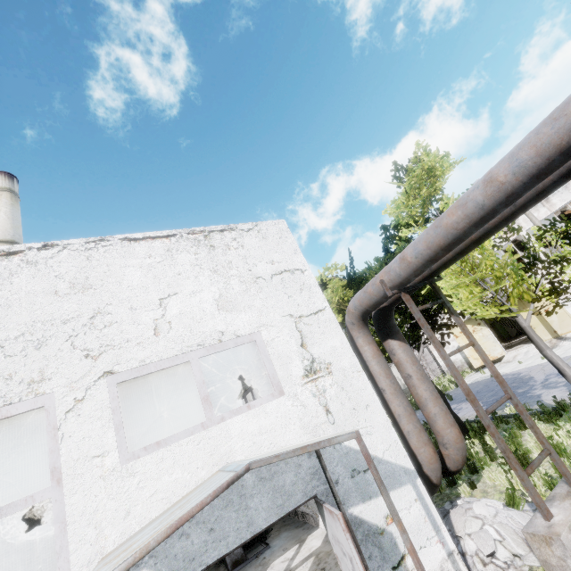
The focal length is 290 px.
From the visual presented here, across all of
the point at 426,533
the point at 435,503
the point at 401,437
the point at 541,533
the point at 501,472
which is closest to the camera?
the point at 541,533

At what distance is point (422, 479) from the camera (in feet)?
20.1

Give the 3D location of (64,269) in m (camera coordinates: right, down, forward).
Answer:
(-3.98, -0.28, 5.14)

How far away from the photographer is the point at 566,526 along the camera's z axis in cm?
415

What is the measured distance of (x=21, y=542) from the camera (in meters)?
15.1

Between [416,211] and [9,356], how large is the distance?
11.3 metres

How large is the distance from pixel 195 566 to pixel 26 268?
17.4 feet

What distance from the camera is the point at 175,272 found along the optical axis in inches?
230

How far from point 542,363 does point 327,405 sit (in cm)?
1908

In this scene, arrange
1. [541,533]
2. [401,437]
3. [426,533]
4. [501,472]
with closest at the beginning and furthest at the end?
[541,533], [426,533], [401,437], [501,472]

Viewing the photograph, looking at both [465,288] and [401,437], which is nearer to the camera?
[401,437]

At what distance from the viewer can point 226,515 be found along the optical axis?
13.5ft

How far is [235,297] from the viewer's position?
5.99 meters

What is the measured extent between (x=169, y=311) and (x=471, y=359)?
27.2 m

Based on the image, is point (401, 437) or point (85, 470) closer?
point (85, 470)

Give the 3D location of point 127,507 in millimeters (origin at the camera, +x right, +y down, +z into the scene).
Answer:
(-2119, 2967, 3820)

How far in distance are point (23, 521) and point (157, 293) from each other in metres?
19.9

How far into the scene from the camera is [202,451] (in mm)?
4418

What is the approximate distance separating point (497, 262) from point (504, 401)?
3.92 meters

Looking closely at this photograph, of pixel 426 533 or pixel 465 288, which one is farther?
pixel 465 288

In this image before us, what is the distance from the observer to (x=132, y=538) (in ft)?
11.1

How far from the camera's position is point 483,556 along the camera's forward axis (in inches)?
195

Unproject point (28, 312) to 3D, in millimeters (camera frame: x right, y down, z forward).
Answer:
(-4145, 440, 4613)
